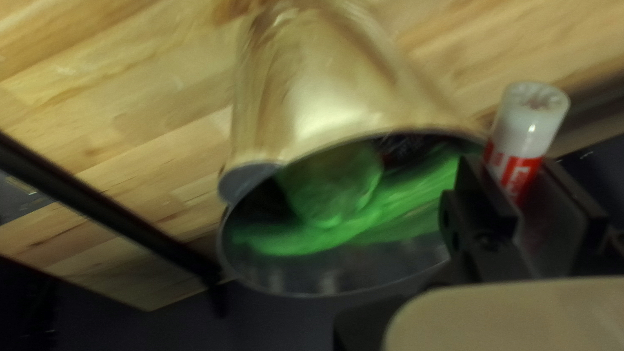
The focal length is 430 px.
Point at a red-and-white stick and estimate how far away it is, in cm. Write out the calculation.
Location: (535, 116)
Endpoints: (492, 124), (546, 151)
Apparent span = sqrt((546 - 492)**2 + (151 - 124)**2) = 60 px
Real span ~ 1.7 cm
Distance = focal length * real span / apparent span = 430 * 1.7 / 60 = 12.2 cm
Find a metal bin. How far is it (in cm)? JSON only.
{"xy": [318, 78], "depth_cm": 22.2}
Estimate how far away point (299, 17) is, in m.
0.282
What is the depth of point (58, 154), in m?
0.386
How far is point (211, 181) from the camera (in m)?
0.458
